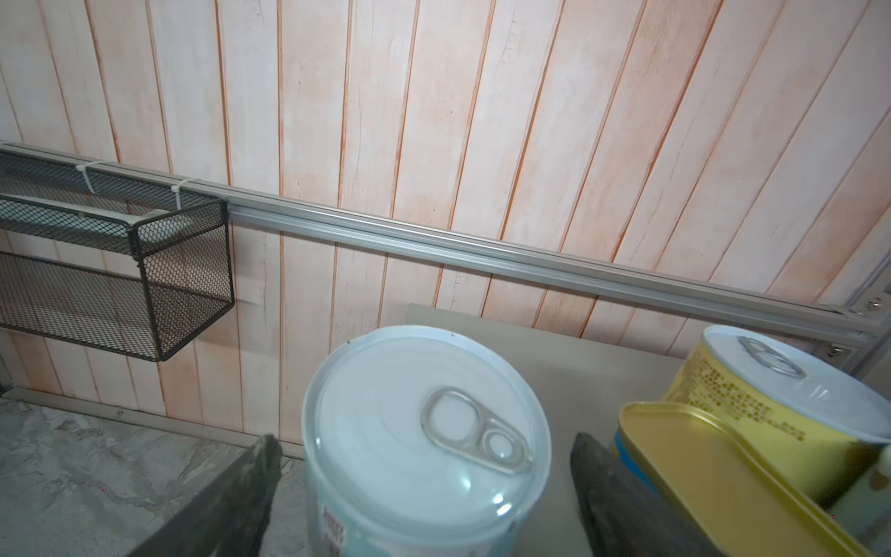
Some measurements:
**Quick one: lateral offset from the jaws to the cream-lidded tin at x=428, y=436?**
2 mm to the right.

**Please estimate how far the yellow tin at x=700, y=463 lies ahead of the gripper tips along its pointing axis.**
10 mm.

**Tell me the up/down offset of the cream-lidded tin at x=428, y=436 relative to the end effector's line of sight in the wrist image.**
10 mm up.

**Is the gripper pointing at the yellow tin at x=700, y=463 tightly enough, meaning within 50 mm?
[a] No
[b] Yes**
[a] No

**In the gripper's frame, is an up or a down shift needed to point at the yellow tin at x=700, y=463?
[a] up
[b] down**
[b] down

